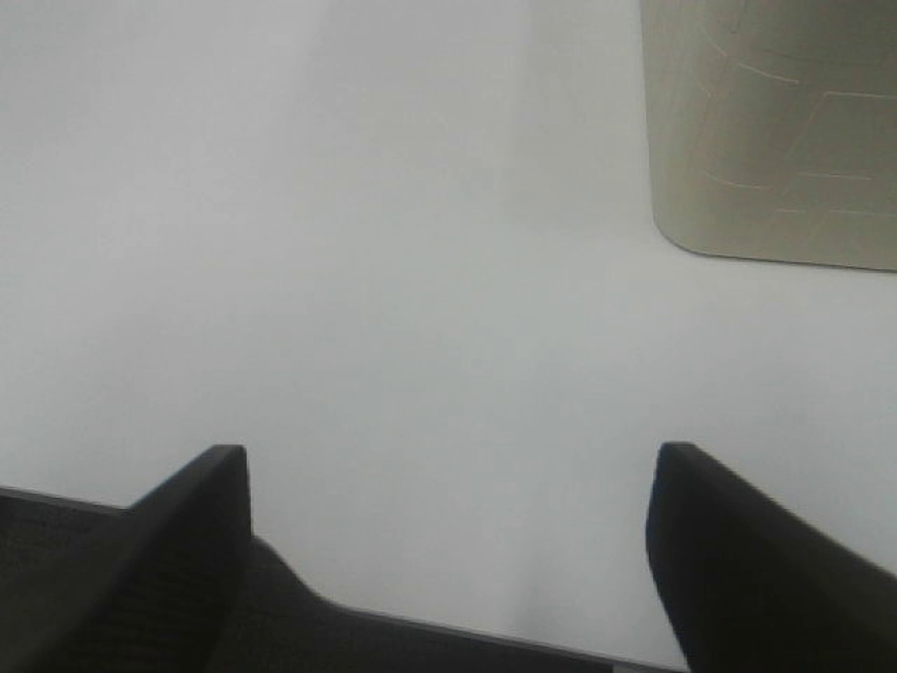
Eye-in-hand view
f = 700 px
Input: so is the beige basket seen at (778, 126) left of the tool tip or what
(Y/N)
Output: N
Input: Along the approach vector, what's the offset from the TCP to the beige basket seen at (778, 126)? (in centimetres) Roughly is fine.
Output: ~21 cm
